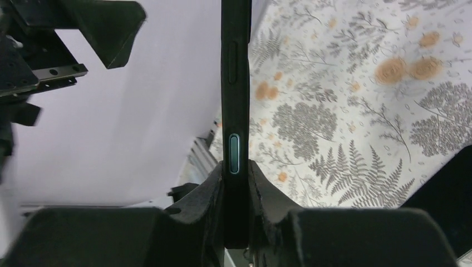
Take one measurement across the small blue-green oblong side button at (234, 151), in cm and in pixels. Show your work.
Actual size ~ 1.8 cm
Opposite edges: (234, 134), (234, 173)
Size in pixels = 173 - 134 = 39 px
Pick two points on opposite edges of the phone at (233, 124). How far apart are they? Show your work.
Actual size ~ 1.2 cm
Opposite edges: (222, 124), (248, 124)
Size in pixels = 248 - 222 = 26 px
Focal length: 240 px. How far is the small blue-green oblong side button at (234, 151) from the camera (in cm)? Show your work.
Distance = focal length * actual size / size in pixels = 240 * 1.8 / 39 = 11.1 cm
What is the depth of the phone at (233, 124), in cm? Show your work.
Distance = focal length * actual size / size in pixels = 240 * 1.2 / 26 = 11.1 cm
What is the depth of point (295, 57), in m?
0.495
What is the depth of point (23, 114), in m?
0.259
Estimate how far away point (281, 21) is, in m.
0.554
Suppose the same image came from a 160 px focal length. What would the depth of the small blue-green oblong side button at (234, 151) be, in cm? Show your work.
Distance = focal length * actual size / size in pixels = 160 * 1.8 / 39 = 7.4 cm
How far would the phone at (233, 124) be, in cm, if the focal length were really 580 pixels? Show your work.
Distance = focal length * actual size / size in pixels = 580 * 1.2 / 26 = 26.8 cm
